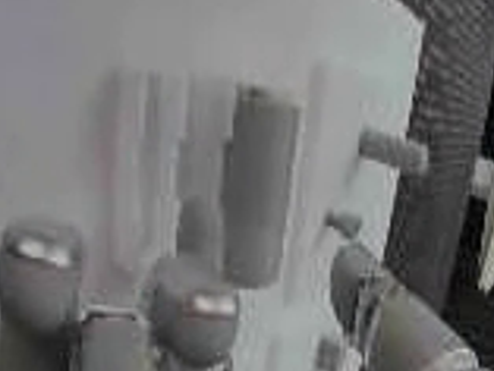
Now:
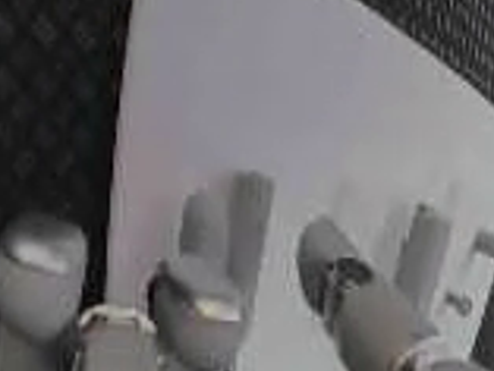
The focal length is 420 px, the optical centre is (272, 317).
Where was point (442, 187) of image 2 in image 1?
[300, 71]
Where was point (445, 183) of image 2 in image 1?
[304, 67]
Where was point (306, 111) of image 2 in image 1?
out of view
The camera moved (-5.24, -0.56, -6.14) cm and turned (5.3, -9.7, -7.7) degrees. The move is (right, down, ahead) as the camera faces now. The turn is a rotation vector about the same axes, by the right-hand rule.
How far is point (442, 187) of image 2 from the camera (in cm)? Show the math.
Match in image 1: (300, 71)
Lens distortion: too large to triangulate
Depth by eye ≈ 25.7 cm
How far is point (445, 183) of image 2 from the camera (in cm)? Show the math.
Match in image 1: (304, 67)
Lens distortion: too large to triangulate
Depth by eye ≈ 25.8 cm
